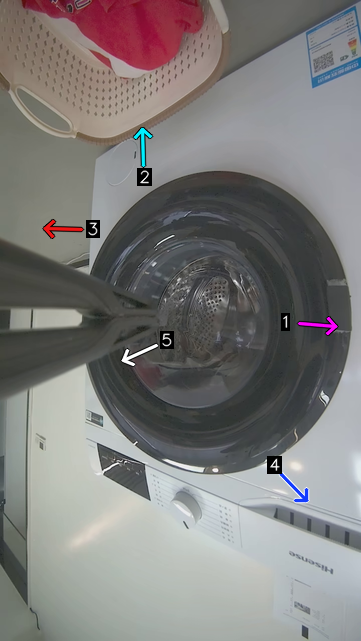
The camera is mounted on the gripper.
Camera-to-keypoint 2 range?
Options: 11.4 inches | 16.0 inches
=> 16.0 inches
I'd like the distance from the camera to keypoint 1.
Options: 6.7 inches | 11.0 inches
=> 11.0 inches
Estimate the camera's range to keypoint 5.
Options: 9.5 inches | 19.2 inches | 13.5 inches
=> 19.2 inches
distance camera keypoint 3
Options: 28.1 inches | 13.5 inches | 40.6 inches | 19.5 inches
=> 40.6 inches
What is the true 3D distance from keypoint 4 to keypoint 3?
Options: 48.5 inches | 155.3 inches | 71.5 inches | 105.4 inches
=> 48.5 inches
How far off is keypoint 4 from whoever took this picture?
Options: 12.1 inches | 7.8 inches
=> 12.1 inches
